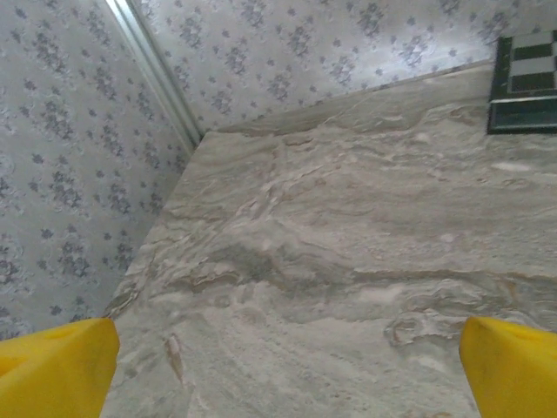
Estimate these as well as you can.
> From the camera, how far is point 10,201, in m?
0.352
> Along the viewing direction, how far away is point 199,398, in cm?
26.2
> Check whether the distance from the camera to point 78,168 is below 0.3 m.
no
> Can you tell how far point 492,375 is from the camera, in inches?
3.2
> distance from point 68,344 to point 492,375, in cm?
9.8
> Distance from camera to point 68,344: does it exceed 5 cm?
yes
